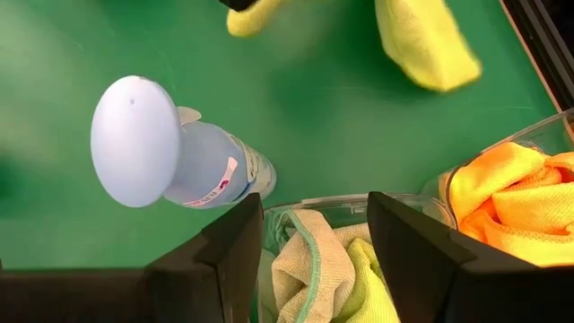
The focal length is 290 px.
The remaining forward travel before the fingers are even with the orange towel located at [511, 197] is 11.9 cm.
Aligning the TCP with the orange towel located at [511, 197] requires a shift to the right.
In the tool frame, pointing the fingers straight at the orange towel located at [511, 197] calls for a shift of 17.8 cm to the right and 5.8 cm down.
